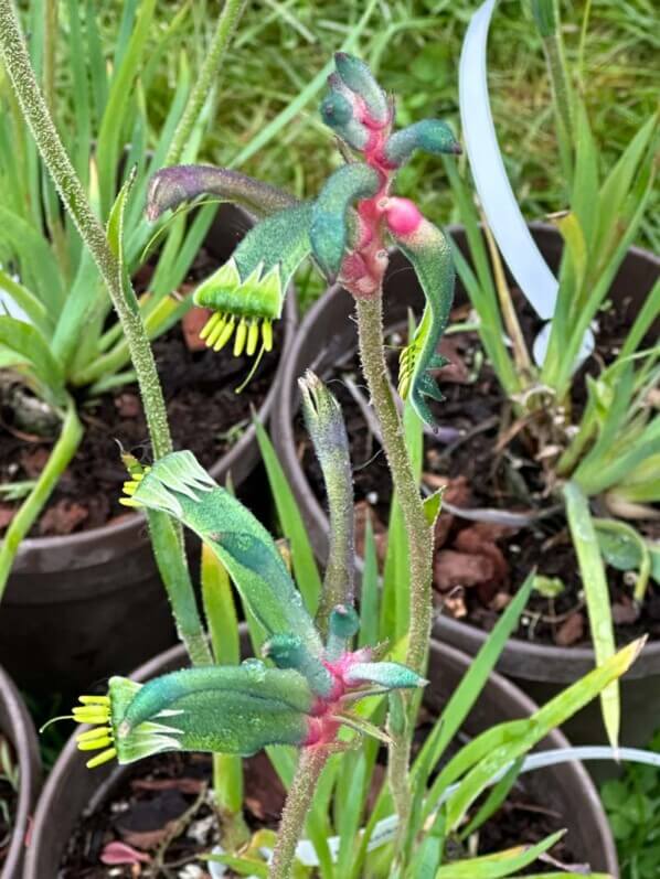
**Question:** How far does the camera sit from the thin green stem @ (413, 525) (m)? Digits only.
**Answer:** 0.458

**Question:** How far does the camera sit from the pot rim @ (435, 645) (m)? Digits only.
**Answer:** 0.688

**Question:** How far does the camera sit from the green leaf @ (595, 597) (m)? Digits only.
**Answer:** 0.705

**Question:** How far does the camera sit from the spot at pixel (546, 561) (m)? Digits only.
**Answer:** 0.785

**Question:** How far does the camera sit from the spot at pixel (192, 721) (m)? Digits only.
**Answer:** 0.410

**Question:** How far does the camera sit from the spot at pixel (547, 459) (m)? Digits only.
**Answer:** 0.806

